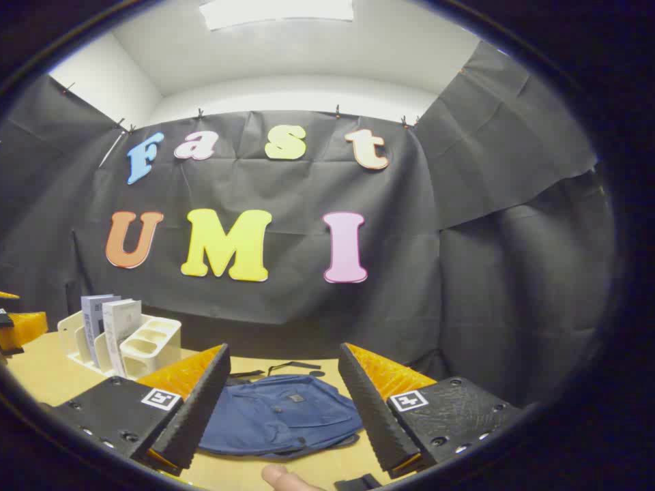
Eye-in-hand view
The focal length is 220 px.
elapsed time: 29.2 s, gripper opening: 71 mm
> Is the camera closer to the spot at pixel (x=391, y=125) than to the blue schoolbag at (x=280, y=416)? Yes or no?
no
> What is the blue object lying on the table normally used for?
It is a bag, normally used for carrying belongings such as books or clothes.
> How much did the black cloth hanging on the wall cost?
Can't tell from the photo.
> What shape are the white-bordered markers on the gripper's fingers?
Roughly square.
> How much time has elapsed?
29.2 s
